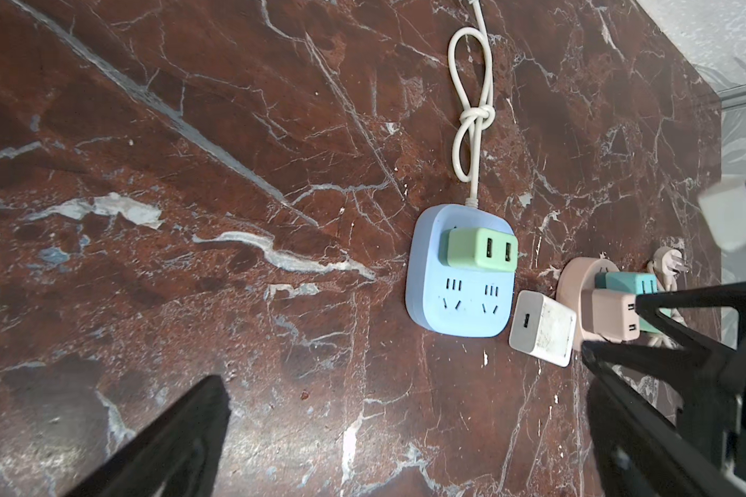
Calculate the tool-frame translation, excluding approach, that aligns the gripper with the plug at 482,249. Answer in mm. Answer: right 51, then down 51
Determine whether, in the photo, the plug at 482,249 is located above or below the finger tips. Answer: above
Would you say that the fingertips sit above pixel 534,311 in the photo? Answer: no
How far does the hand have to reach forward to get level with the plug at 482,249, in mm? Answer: 140
